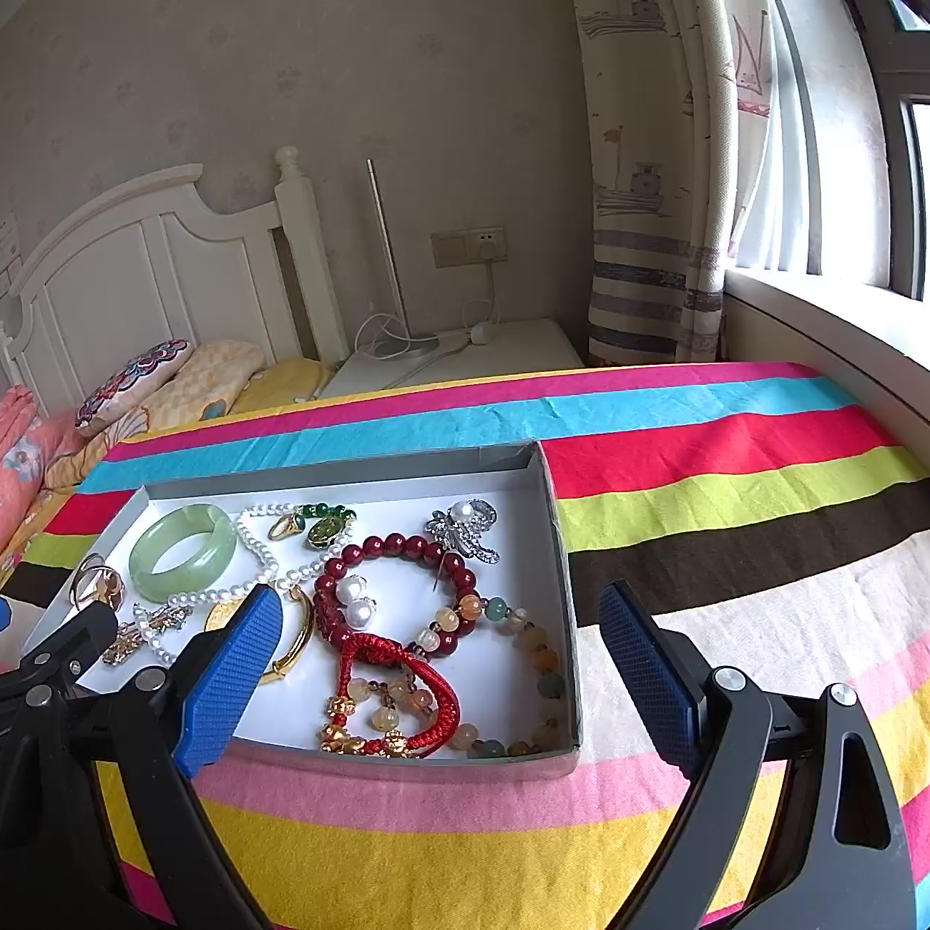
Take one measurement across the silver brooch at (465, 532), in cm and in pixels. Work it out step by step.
Actual span: about 2.9 cm
Endpoints: (429, 534), (489, 531)
Span in pixels = sqrt((489 - 429)^2 + (534 - 531)^2) = 60 px
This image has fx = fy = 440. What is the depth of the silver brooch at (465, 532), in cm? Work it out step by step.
Depth = focal length * actual span / span in pixels = 440 * 2.9 / 60 = 21.3 cm
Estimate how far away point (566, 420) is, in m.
0.314
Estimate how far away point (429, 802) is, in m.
0.121
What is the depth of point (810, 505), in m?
0.193
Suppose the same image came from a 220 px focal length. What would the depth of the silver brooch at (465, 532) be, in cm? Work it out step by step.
Depth = focal length * actual span / span in pixels = 220 * 2.9 / 60 = 10.6 cm
